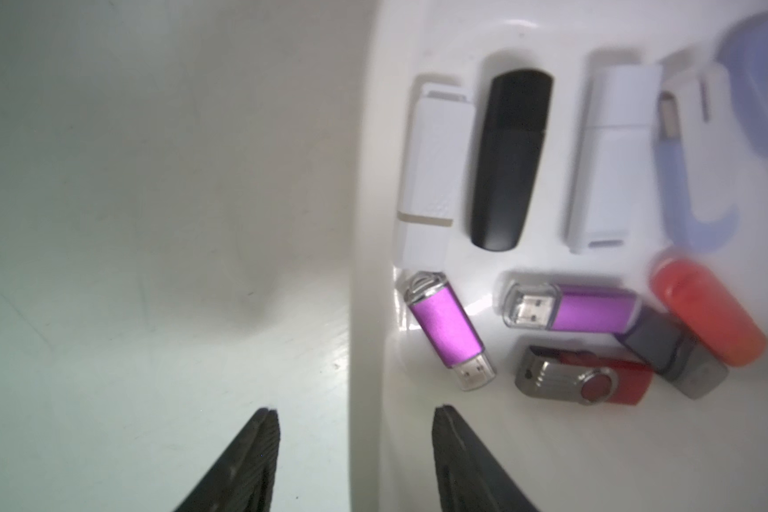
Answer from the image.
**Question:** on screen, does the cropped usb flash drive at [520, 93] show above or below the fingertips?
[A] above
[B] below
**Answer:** [A]

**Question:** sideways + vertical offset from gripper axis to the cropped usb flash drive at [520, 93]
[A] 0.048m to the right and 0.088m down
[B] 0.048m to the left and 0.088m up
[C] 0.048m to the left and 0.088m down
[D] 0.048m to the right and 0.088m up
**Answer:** [D]

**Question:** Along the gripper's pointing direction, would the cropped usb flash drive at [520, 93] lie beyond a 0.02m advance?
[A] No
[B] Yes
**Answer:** [B]

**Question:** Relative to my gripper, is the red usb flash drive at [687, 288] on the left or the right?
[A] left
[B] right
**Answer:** [B]

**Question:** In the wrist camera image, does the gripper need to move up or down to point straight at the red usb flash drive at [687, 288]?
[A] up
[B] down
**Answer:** [A]

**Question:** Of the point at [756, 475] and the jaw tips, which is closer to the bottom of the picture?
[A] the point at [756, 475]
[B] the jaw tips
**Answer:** [A]

